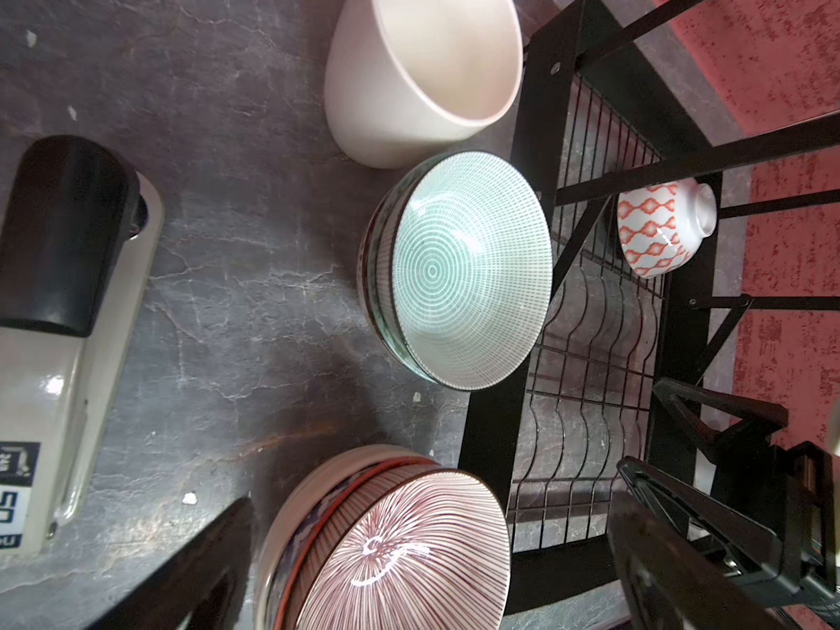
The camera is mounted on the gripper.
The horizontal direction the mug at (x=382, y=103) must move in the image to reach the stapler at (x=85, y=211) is left.
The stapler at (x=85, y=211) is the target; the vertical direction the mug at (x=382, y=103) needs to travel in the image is down.
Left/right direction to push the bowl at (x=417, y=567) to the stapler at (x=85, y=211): left.
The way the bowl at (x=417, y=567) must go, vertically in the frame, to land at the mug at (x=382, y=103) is up.
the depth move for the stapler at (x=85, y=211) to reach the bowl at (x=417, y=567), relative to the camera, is farther
